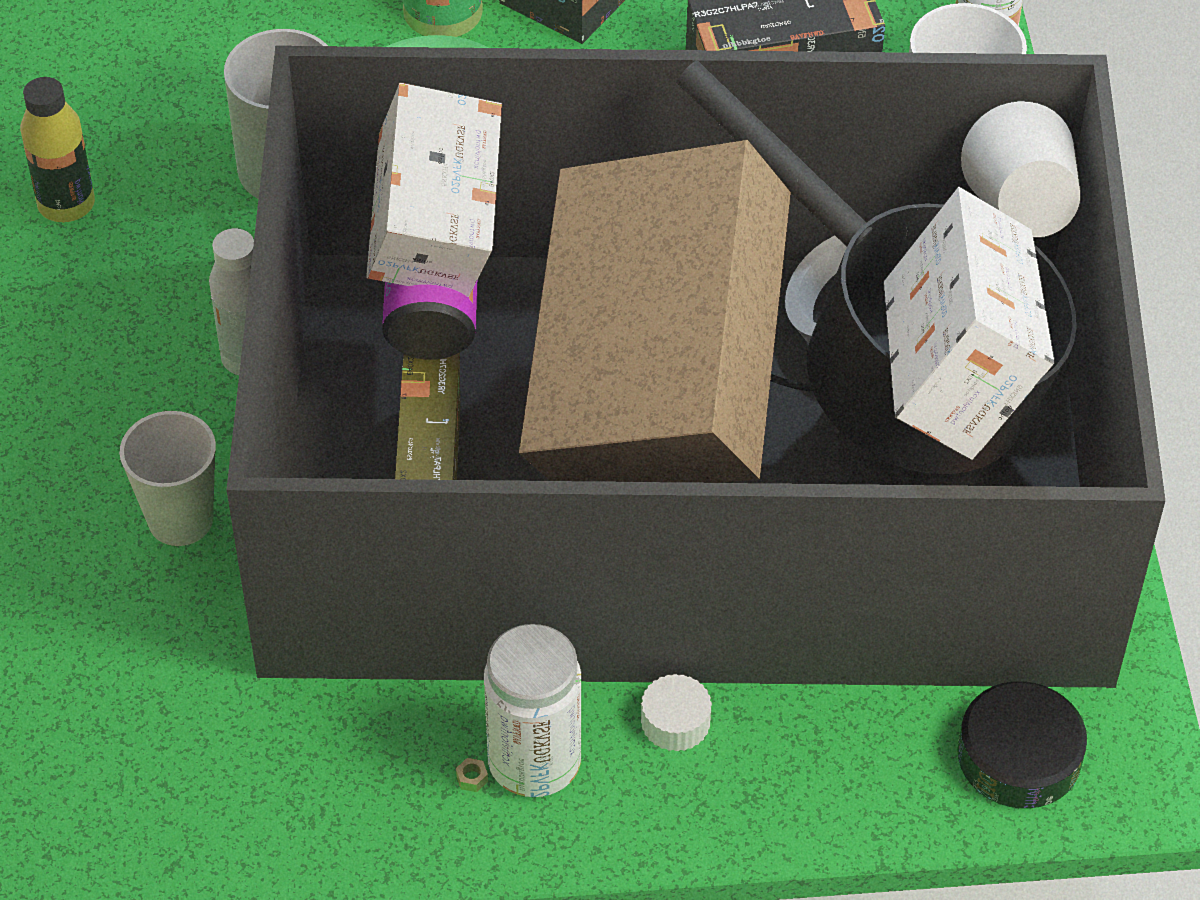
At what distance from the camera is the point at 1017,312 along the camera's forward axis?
1.89 meters

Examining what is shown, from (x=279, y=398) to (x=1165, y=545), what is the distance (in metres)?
1.20

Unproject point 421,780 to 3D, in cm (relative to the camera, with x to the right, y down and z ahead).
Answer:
(-12.2, 22.5, 199.5)

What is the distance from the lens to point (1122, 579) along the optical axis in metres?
1.94

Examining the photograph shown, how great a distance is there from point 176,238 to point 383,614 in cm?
45.7

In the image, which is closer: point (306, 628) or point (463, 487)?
point (463, 487)

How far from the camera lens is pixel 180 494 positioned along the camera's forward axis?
80.80 inches

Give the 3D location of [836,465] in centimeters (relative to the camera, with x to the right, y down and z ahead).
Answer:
(17.4, 1.1, 215.7)

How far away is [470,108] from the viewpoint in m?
2.07

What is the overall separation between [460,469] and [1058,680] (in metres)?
0.46

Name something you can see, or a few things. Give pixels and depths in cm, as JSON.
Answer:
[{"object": "cap", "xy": [676, 712], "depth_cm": 200.2}, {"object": "nut", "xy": [470, 767], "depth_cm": 199.5}]

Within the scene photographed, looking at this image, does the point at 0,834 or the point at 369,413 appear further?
the point at 369,413

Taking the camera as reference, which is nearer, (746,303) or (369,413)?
(746,303)

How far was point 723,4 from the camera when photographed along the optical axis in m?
2.35

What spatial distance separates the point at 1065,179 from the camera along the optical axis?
2059 millimetres

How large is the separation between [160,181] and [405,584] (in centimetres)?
53.2

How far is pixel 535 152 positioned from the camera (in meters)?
2.18

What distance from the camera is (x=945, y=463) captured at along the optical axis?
2036 mm
